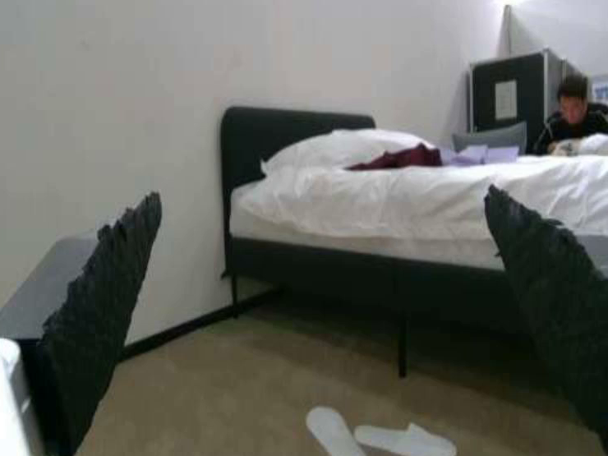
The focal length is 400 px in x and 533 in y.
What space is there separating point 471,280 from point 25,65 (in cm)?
164.8

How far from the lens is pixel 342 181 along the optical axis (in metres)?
1.617

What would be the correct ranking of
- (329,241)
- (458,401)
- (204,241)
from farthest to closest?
(204,241) > (329,241) > (458,401)

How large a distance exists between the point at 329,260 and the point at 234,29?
110.4 centimetres

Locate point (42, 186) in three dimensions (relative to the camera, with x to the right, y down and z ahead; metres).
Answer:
(-0.985, -0.116, 1.459)

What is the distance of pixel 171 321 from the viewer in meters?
1.887

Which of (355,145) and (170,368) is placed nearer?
(170,368)

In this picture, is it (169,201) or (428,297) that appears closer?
(428,297)

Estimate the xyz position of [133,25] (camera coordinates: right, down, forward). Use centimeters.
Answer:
(-74.2, -65.9, 168.1)

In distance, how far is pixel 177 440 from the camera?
1.217m

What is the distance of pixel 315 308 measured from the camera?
85.88 inches

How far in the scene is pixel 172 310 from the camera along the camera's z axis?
188.5cm

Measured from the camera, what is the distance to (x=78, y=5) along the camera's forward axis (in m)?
1.519

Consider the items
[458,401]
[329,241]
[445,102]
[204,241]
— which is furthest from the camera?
[445,102]

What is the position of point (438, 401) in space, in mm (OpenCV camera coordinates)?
(437, 424, 1322)

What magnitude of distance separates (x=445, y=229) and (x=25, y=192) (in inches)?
58.50

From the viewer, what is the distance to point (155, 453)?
116.8 cm

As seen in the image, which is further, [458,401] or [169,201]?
[169,201]

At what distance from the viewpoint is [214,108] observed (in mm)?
2017

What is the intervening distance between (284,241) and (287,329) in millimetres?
356

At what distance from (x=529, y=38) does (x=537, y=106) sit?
1.730 meters

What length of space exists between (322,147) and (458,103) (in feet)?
9.616

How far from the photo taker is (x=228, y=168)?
2.063 m
